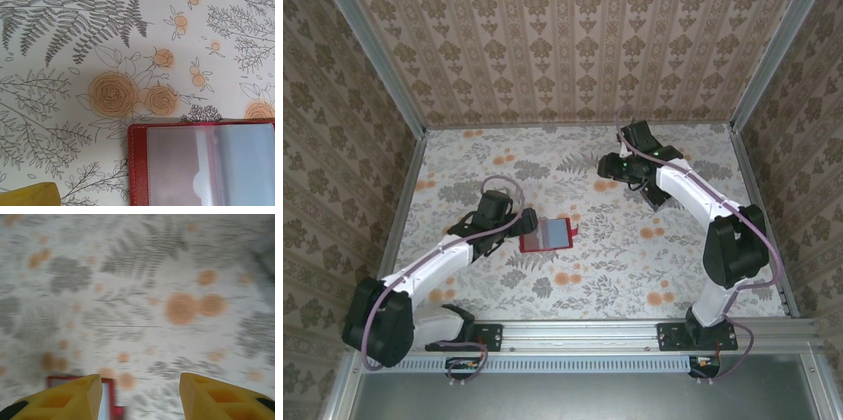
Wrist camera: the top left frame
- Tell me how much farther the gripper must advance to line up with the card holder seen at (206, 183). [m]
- 0.075 m.
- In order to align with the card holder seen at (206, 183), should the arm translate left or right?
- Right.
